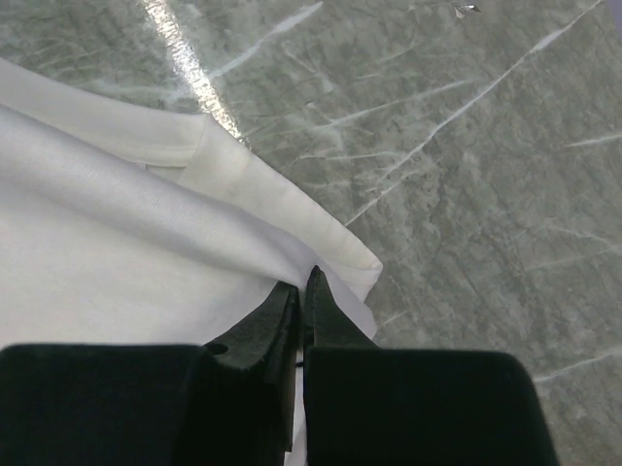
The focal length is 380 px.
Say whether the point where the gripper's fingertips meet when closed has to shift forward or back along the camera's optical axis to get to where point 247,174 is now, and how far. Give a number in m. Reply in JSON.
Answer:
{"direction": "forward", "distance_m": 0.056}

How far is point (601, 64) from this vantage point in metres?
0.242

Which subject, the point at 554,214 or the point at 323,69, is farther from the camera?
the point at 554,214

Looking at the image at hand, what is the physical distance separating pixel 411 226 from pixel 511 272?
2.97 inches

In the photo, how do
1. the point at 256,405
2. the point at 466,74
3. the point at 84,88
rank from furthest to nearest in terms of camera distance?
the point at 466,74, the point at 84,88, the point at 256,405

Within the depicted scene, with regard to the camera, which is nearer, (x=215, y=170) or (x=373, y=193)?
(x=215, y=170)

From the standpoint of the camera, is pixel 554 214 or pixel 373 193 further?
pixel 554 214

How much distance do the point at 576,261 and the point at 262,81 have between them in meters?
0.231

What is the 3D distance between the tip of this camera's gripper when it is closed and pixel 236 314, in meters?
0.069

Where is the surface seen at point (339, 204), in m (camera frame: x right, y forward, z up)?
(0.012, 0.222, 0.015)

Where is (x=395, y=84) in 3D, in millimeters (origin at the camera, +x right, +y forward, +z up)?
(44, 221, 85)

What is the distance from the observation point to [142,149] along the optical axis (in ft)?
0.643

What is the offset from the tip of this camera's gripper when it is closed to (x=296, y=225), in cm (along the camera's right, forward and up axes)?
(-0.7, 6.6, 2.1)

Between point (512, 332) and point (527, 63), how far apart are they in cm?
17.1

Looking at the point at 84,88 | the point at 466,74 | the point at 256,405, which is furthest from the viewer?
the point at 466,74

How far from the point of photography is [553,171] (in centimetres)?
24.3

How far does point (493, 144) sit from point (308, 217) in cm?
12.4

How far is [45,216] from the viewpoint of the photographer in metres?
0.188

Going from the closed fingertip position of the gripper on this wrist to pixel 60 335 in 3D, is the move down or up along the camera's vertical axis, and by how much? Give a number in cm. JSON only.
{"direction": "down", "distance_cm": 3.6}

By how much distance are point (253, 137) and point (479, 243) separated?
0.498 ft

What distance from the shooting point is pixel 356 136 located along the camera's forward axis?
0.220 m

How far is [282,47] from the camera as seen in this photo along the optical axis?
0.209 metres

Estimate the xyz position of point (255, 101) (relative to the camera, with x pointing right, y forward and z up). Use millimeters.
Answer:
(-35, 209, 71)

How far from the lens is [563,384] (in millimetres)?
259

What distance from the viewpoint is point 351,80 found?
21.6 cm

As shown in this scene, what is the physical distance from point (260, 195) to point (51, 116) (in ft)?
0.364

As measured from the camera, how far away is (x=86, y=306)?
0.647ft
